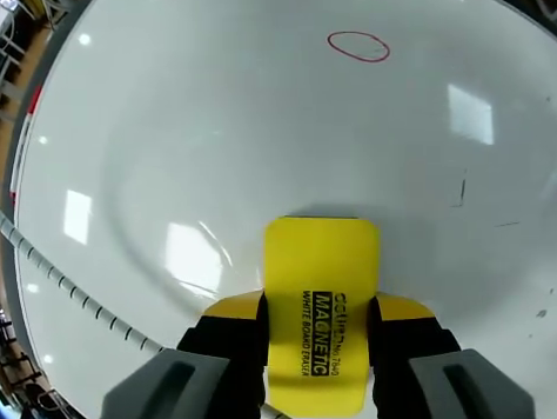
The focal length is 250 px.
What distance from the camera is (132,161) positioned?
0.146 m

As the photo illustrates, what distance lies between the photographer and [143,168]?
0.475ft

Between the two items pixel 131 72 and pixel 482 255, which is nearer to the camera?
pixel 482 255

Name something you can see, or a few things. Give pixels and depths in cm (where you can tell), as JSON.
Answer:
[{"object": "whiteboard", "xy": [170, 134], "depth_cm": 14.3}, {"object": "red ring", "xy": [360, 45]}]

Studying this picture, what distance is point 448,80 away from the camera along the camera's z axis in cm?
12.0

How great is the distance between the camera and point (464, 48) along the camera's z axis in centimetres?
11.8

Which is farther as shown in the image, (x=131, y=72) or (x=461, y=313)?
(x=131, y=72)

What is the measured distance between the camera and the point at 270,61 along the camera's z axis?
13.7 cm

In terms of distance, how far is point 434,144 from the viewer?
121 millimetres

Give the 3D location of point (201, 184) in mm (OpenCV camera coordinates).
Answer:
(-45, -14, 138)

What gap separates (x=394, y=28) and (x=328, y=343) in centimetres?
19.6

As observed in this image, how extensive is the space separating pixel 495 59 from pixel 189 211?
10.04 inches

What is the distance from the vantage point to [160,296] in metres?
0.139

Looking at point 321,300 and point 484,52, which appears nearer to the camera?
point 321,300

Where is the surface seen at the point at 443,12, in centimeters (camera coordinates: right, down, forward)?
(13.0, -16.3, 12.1)

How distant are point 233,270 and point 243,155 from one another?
6.3 centimetres

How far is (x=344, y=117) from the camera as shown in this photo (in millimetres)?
129

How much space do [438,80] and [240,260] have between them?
16.8cm
